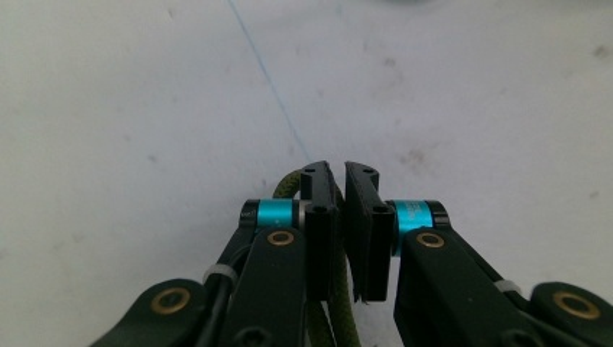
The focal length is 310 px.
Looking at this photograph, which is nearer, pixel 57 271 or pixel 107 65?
pixel 57 271

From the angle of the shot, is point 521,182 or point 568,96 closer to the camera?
point 521,182

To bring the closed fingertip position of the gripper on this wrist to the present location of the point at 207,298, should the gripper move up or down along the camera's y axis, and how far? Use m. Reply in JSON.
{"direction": "down", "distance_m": 0.016}

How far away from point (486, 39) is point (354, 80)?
79 mm

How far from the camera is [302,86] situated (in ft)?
0.49

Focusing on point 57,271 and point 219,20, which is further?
point 219,20

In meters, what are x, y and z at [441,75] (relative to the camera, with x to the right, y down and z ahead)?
(0.068, -0.048, 0.155)

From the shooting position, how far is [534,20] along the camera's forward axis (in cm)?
17.4

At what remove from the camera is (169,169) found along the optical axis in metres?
0.13

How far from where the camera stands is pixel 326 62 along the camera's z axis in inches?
6.18

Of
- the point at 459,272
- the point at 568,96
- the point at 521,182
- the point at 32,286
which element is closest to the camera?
the point at 459,272

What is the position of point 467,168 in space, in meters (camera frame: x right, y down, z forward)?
(0.070, -0.002, 0.133)

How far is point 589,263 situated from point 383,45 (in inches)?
5.08

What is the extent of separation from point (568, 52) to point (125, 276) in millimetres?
234

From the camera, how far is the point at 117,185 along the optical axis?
126 millimetres

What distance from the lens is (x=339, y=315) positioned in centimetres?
8.6

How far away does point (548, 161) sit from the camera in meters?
0.14

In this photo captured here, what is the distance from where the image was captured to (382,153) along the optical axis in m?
0.14

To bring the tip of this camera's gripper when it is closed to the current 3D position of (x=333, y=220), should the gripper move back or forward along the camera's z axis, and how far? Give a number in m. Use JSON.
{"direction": "back", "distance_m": 0.032}

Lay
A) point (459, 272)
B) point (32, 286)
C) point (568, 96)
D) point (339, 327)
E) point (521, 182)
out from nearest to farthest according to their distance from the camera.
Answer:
point (459, 272) < point (339, 327) < point (32, 286) < point (521, 182) < point (568, 96)

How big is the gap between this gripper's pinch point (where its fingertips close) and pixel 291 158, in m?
0.03

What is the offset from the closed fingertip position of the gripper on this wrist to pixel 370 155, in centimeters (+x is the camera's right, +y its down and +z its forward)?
(1.8, -1.4, 2.3)

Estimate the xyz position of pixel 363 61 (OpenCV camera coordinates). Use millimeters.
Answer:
(30, -56, 158)

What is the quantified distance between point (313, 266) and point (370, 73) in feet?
0.35

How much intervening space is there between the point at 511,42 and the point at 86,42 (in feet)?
0.73

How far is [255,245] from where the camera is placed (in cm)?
6.8

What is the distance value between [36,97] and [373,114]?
156 millimetres
